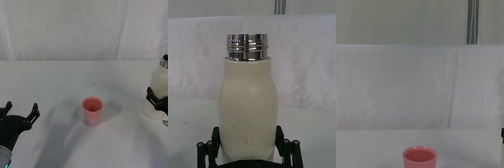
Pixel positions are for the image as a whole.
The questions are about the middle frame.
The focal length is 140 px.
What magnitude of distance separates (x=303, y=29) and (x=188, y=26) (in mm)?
429

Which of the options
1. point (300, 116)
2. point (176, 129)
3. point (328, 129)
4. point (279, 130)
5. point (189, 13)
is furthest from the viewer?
point (189, 13)

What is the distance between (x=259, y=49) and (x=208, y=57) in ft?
1.535

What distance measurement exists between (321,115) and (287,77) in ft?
0.564

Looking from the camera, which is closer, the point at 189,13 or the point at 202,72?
the point at 202,72

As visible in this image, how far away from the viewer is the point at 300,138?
0.340 metres

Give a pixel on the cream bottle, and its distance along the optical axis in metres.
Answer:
[248, 115], 0.130 metres

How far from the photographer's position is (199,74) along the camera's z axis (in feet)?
1.894

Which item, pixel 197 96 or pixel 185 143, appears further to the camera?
pixel 197 96

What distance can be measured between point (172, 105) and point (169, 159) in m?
0.268

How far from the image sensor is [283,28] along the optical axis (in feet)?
1.597

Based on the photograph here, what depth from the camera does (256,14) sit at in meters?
0.702

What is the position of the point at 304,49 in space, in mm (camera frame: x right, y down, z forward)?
(184, -122, 497)

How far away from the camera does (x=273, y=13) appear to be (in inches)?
27.12

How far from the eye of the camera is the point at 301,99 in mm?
549

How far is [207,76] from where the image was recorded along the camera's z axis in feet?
1.886

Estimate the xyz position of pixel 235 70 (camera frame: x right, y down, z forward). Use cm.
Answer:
(-1.6, -1.2, 12.7)

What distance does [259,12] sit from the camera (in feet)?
2.293
